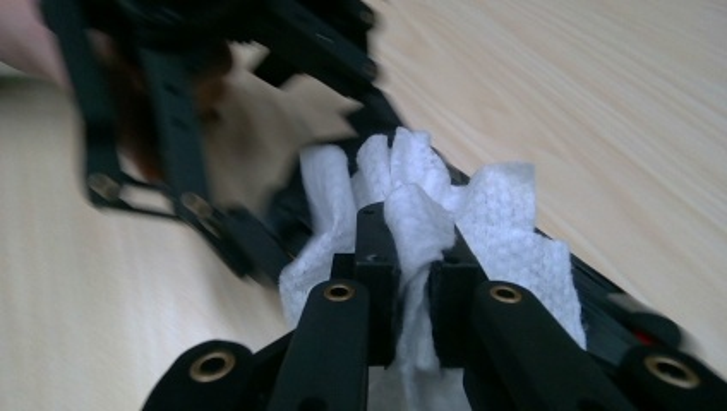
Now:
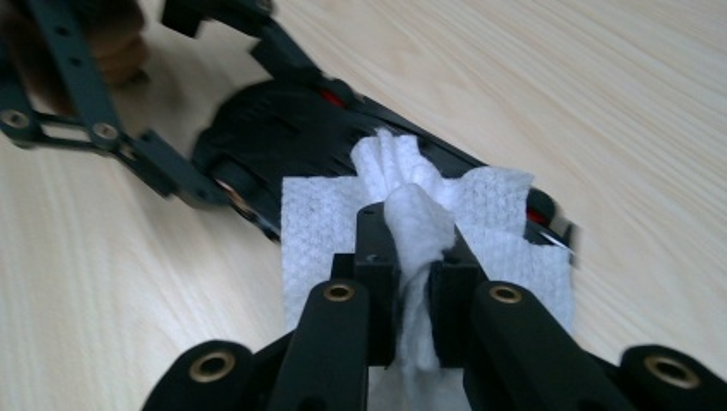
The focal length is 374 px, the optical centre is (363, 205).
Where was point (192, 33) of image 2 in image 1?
[279, 84]
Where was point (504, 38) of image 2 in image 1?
[600, 104]
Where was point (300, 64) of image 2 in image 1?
moved
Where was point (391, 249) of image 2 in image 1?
on the gripper
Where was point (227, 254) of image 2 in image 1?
hidden
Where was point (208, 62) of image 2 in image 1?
[284, 106]
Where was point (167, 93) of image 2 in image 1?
[241, 137]
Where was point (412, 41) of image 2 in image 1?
[501, 100]
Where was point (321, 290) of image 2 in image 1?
on the gripper
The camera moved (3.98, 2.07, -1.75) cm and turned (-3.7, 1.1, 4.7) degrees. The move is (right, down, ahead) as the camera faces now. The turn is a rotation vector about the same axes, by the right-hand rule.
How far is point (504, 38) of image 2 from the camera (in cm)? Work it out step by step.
Same point in image 1: (600, 104)
Lens distortion: small
Corrected for the turn = (600, 104) rotated by (3.7, -1.1, -4.7) degrees = (585, 60)
Shift in x = 585 - 504 = 81 px
Pixels from centre = 585 - 363 = 222 px
Depth = (focal length · move right - pixels from centre · move ahead) / shift = (374 · 3.98 - 222 · (-1.75)) / 81 = (1488.52 - (-388.5)) / 81 = 1877.02 / 81 = 23.2 cm
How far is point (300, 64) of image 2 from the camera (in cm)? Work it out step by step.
Same point in image 1: it moved, so can't triangulate
Estimated depth ≈ 16.5 cm
